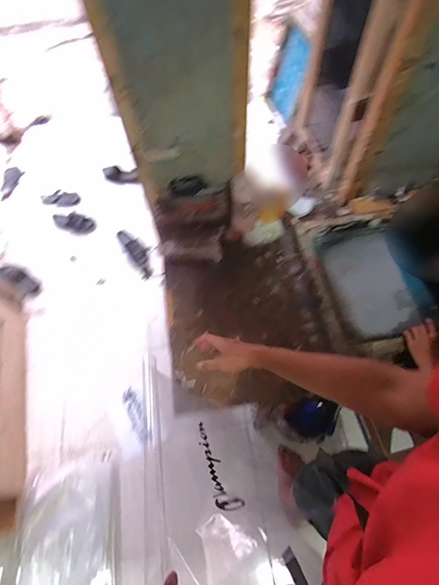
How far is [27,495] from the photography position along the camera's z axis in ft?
4.339

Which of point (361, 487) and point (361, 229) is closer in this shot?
point (361, 487)

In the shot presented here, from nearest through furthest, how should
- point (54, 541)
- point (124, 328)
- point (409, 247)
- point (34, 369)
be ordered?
point (409, 247) < point (54, 541) < point (34, 369) < point (124, 328)

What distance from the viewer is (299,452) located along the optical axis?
1.351 metres

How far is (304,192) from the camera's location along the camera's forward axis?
1186 millimetres

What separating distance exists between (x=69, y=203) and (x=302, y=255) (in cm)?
147.2

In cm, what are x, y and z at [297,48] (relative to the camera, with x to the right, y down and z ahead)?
(41.3, -128.8, 179.5)

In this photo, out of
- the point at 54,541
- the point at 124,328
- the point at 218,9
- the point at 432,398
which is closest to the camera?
the point at 432,398

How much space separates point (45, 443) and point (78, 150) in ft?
5.375

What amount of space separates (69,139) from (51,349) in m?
1.329

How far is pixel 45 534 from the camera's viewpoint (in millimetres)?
1269

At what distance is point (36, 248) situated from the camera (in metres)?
1.818

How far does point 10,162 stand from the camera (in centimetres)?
209.4

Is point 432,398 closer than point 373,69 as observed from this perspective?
Yes

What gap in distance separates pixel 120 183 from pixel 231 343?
1638 mm

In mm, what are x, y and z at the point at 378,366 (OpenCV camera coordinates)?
(220, 103, 472)

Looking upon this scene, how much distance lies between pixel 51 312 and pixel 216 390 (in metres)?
1.142

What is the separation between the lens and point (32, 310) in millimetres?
1682

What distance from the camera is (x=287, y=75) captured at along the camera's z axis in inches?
76.04

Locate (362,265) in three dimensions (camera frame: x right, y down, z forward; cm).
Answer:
(45.7, -8.5, 108.8)

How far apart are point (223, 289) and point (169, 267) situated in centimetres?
18.0

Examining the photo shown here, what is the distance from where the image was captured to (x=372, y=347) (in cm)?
90.5

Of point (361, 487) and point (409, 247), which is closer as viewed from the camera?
point (361, 487)
